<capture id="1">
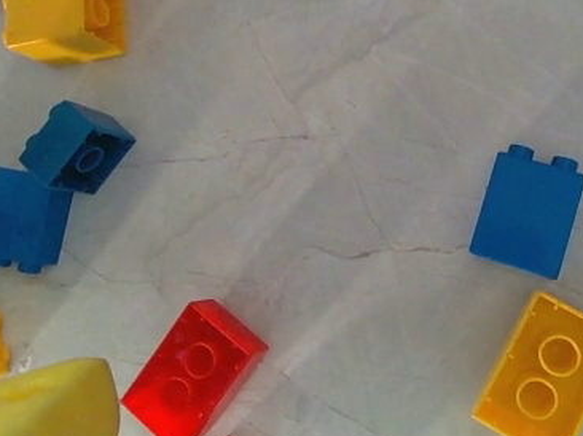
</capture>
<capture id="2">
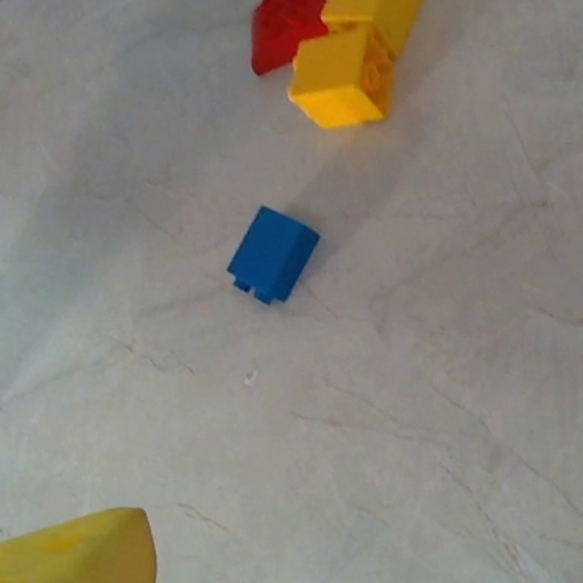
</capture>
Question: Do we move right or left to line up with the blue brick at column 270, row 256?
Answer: left

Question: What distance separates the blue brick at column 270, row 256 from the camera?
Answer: 30.7 cm

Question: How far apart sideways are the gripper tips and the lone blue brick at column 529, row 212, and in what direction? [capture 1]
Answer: right 6.2 cm

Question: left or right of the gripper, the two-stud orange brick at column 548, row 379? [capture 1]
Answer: right

